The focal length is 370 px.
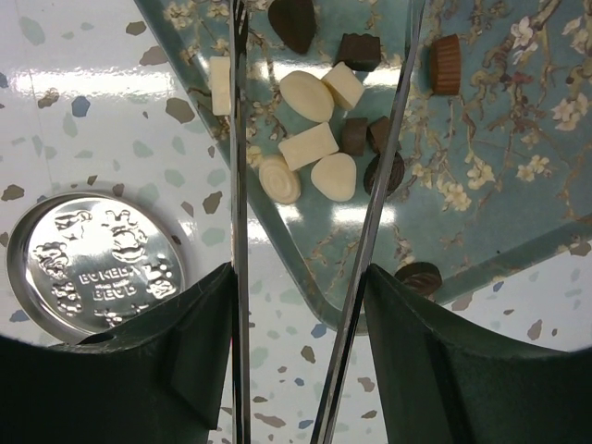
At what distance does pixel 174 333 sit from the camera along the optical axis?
0.08 metres

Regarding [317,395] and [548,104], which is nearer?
[548,104]

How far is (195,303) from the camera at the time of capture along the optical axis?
0.10 meters

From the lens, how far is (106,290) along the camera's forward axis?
0.30 m

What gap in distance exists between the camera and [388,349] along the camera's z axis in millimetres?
107

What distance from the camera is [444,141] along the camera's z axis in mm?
261

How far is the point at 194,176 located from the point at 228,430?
24.6 centimetres

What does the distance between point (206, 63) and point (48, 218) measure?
17.2cm

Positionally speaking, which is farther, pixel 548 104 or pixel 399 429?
pixel 548 104

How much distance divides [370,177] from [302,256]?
0.08 meters

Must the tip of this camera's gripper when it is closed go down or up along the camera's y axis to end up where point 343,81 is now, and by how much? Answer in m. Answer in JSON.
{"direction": "up", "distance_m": 0.108}

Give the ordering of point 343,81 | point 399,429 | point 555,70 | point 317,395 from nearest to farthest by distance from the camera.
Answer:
point 399,429 → point 343,81 → point 555,70 → point 317,395

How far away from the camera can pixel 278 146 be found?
24.8 centimetres

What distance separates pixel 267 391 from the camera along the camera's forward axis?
1.096ft

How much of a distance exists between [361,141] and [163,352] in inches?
7.77

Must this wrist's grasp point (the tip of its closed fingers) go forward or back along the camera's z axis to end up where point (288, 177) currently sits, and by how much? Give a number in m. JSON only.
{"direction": "forward", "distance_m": 0.106}

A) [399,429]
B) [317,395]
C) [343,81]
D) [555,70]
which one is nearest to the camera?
[399,429]

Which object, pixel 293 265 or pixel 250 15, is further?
pixel 293 265

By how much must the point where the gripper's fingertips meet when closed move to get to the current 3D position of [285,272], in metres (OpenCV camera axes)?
(-0.013, 0.019, 0.149)

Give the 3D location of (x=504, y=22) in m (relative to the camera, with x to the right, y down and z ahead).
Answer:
(0.133, -0.136, 0.238)

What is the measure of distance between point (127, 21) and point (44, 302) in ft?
0.76

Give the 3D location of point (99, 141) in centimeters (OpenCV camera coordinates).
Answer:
(-15.0, -6.3, 26.5)

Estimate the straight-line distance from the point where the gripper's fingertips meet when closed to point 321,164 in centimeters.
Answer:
11.7

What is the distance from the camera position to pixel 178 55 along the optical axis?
0.24 m

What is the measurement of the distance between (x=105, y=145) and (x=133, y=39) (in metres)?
0.08

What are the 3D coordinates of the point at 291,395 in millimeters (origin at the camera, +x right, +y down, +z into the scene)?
(-11, 155, 336)

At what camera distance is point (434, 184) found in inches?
10.68
